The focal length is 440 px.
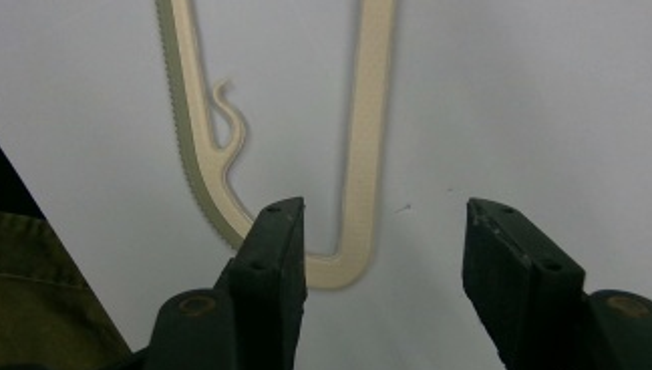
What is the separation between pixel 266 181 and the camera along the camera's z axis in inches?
6.53

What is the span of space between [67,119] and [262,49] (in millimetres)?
76

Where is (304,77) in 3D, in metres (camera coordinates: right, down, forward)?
(-0.008, -0.040, 0.164)

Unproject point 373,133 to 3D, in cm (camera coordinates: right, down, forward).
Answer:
(1.8, -1.9, 16.5)

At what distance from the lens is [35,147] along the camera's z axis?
166 mm

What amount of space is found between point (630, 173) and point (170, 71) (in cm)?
18.0

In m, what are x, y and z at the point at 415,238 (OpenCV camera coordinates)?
(0.035, 0.021, 0.167)

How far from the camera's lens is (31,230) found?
8.96 inches

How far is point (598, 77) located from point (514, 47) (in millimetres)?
35

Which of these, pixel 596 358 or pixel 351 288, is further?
pixel 351 288

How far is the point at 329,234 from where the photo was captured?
0.167m

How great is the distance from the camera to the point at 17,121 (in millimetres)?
166

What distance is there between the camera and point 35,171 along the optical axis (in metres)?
0.167

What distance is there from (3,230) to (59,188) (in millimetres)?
81

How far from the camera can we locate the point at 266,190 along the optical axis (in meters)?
0.166

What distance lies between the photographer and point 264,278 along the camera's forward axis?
73 mm

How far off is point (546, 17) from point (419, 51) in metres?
0.050

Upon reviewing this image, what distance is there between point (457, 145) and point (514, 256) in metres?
0.095

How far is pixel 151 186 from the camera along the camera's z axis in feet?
0.546

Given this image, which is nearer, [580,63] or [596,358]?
[596,358]

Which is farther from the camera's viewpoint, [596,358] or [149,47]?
[149,47]
